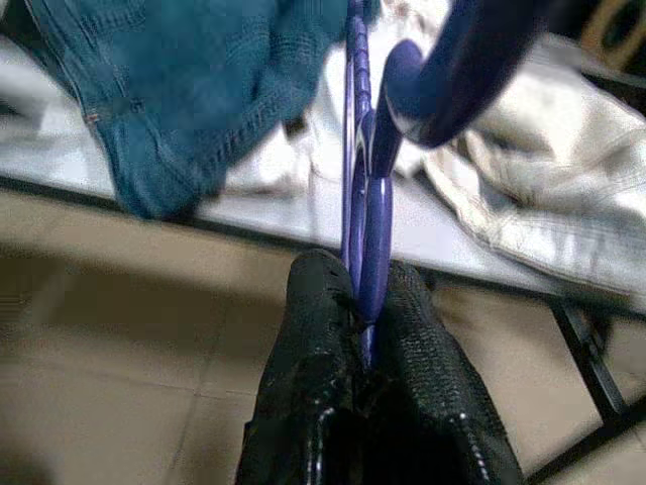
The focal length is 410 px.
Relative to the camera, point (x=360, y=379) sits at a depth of 6.0 cm.
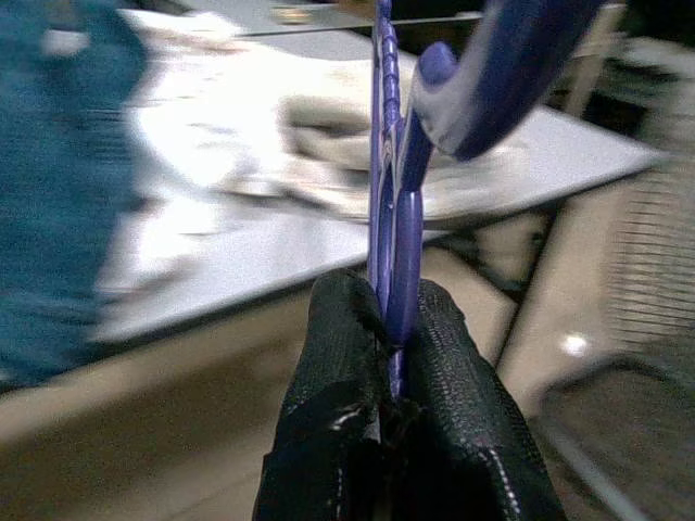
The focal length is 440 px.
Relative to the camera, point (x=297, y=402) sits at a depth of 6.0 cm.
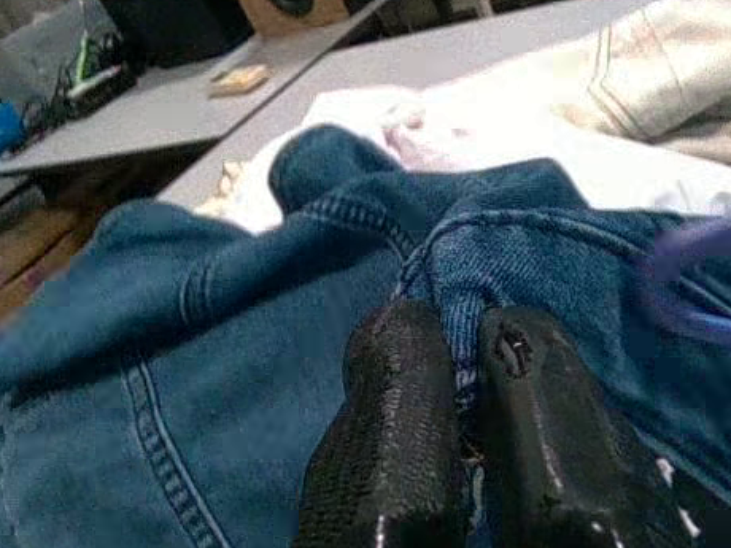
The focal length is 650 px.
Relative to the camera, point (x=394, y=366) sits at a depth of 7.4 cm.
